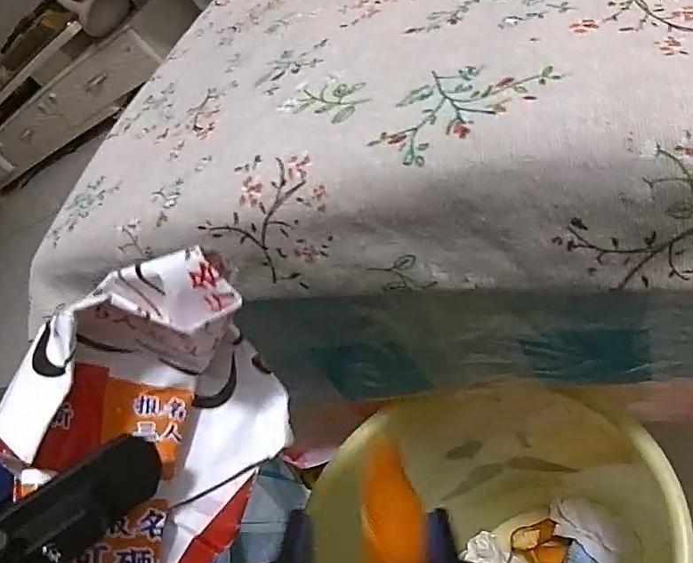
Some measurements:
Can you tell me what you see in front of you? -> I see my gripper with an orange object over a bin with some rubbish in it, next to a crumpled printed bag and a surface covered with a floral cloth.
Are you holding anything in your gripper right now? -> Yes, there's an orange object between my gripper's fingers, which looks like a piece of peel.
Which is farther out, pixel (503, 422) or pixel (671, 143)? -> Pixel (503, 422).
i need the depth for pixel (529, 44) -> 6.2 inches.
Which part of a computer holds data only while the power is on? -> RAM
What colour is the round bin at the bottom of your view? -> The round bin is pale yellow.
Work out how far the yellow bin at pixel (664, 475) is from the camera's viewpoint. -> 8.3 inches.
